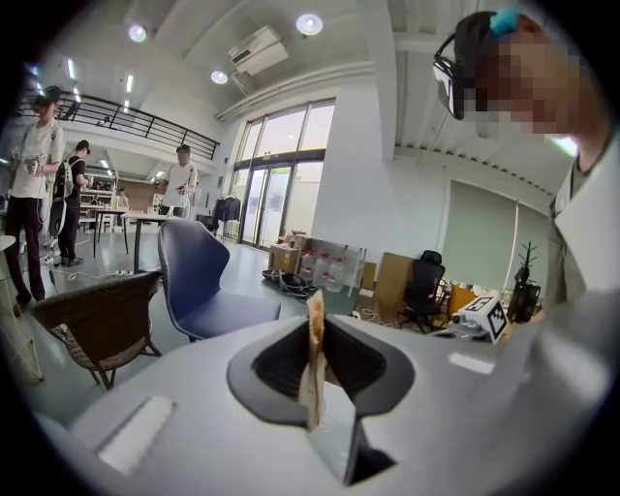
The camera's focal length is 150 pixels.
**Where in the image can you see a blue chair? It may not be in the frame, in which case answer 'N/A'.**
(199, 280)

